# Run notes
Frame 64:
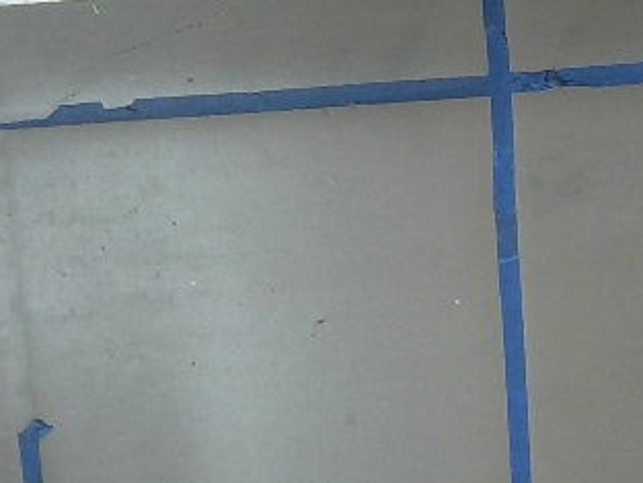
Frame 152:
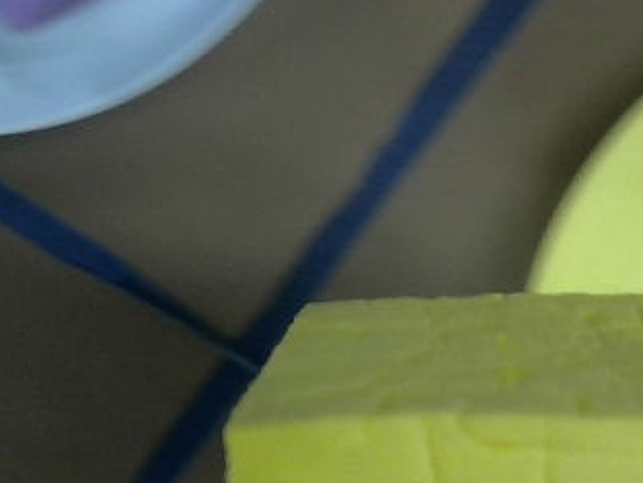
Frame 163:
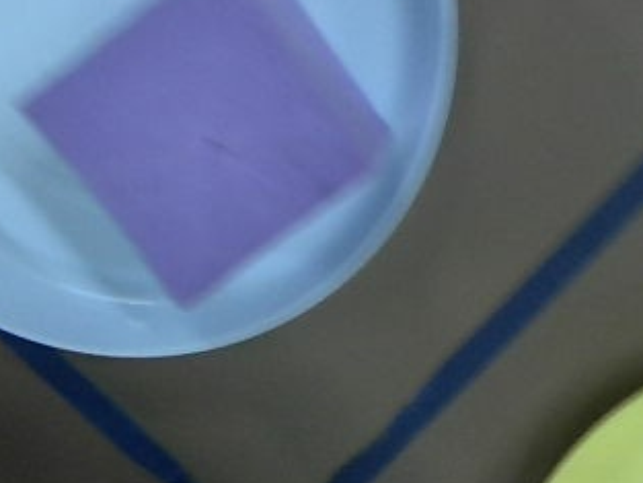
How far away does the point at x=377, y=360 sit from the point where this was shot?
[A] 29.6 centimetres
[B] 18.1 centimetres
[A]
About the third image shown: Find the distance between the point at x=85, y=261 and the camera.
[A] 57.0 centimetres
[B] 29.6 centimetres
[B]
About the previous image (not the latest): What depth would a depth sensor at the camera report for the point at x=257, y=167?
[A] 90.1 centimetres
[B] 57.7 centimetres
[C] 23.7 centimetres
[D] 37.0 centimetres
[C]
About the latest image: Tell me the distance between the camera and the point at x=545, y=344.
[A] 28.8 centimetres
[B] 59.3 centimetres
[A]
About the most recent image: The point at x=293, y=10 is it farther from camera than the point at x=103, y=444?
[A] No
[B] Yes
[A]
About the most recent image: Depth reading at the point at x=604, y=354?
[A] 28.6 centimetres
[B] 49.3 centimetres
[A]
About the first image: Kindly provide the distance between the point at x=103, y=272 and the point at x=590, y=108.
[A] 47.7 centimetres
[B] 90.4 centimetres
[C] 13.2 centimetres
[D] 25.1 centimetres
[D]
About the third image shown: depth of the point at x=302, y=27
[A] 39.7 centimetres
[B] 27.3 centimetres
[B]
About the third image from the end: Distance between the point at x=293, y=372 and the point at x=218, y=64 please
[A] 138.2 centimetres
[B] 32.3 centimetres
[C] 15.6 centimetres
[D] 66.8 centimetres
[C]
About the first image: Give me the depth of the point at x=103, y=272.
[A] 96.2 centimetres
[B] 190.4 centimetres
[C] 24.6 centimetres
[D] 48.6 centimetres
[D]
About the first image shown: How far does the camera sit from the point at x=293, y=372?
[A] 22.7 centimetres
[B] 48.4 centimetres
[B]
